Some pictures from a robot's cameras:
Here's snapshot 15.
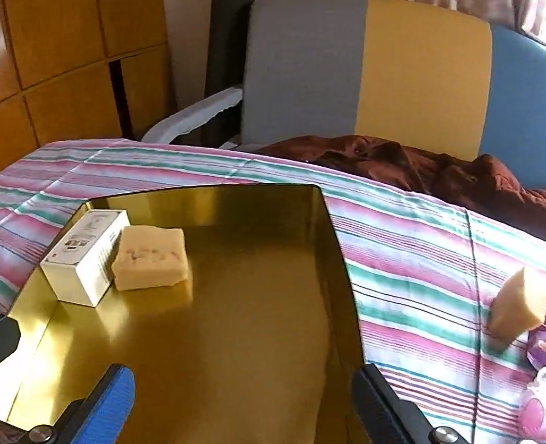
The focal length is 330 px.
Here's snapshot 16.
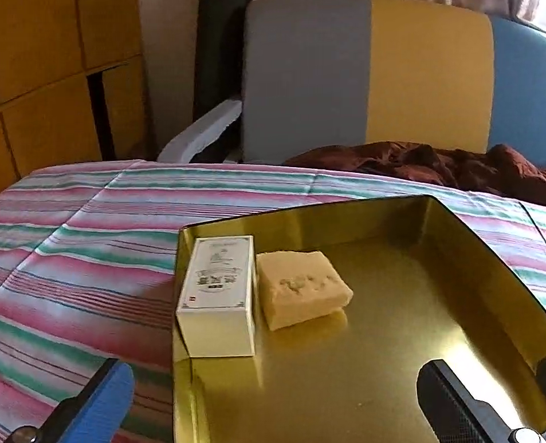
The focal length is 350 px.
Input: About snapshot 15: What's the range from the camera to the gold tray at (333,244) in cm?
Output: 27.3
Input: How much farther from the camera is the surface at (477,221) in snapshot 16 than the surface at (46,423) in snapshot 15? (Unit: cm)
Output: 25.2
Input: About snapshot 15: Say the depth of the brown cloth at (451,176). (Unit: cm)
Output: 70.4
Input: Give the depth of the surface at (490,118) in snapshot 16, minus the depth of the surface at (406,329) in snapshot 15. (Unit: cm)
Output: 61.2
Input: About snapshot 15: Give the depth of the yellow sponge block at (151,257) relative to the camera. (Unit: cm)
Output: 29.0
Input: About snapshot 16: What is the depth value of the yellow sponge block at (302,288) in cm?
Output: 28.2
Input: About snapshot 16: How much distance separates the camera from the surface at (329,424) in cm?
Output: 20.6
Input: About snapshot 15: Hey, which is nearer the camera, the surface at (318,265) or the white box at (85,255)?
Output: white box at (85,255)
